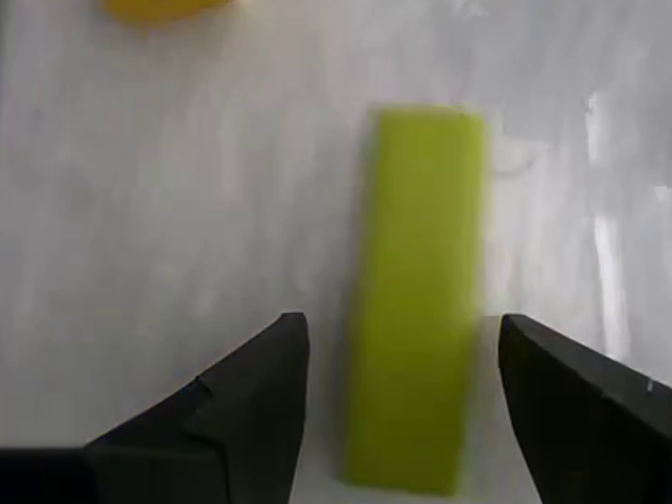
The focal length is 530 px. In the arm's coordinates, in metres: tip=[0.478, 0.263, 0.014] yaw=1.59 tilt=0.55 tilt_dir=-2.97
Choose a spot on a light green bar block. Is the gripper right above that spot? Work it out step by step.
Light green bar block: pixel (419, 295)
Where the gripper would land: (404, 333)
Gap right in the image ≈ 0.003 m
Gap up in the image ≈ 0.007 m
Image right, in the arm's axes = (cos(yaw), sin(yaw)) = (cos(1.59), sin(1.59)) = (-0.019, 1.000)
Image up, in the arm's axes = (-sin(yaw), cos(yaw)) = (-1.000, -0.019)
Move = gap right × image right + gap up × image up = 0.003 × (-0.019, 1.000) + 0.007 × (-1.000, -0.019) = (-0.007, 0.003) m
Target = tip + move = (0.478, 0.263) + (-0.007, 0.003) = (0.471, 0.266) m
Distance to move = √((-0.007)² + 0.003²) = 0.008 m
Lined up (within 0.02 m)? 0.008 < 0.02, so yes
